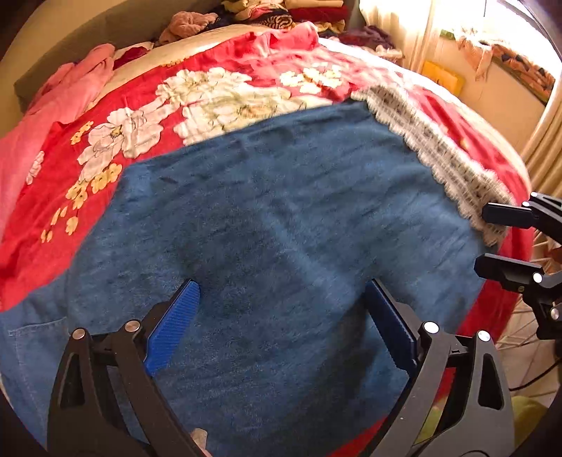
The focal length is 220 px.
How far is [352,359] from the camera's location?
0.09m

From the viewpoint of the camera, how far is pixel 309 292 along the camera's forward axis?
0.11 metres

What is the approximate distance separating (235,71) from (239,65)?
0.04 meters

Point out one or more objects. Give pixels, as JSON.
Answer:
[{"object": "curtained window", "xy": [438, 28]}]

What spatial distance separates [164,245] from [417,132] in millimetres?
229

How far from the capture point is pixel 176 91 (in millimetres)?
259

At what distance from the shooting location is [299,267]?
11.3 cm

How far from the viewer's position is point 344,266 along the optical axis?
0.11m

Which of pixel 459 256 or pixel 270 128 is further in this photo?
pixel 270 128

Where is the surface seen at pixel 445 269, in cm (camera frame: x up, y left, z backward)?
(-3.0, -11.0, -11.1)

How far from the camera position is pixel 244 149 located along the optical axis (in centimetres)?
15.9

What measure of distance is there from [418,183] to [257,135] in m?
0.14

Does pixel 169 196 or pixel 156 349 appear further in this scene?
pixel 169 196

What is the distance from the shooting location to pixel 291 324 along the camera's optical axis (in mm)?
99

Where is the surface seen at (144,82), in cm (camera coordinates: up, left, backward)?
(26.6, 25.5, -28.2)

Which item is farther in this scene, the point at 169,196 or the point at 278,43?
the point at 278,43

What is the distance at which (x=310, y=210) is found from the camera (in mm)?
132

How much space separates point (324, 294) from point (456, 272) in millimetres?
99
